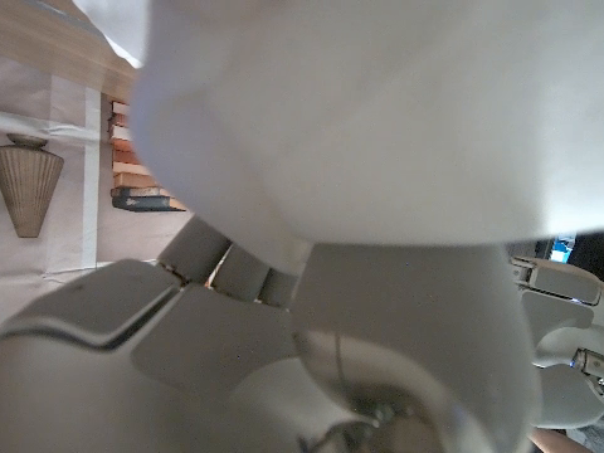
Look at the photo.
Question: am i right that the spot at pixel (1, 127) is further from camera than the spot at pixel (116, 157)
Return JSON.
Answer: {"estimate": false}

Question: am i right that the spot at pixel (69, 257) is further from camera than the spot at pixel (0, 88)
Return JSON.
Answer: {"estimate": true}

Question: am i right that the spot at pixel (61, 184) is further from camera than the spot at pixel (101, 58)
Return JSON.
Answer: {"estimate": true}

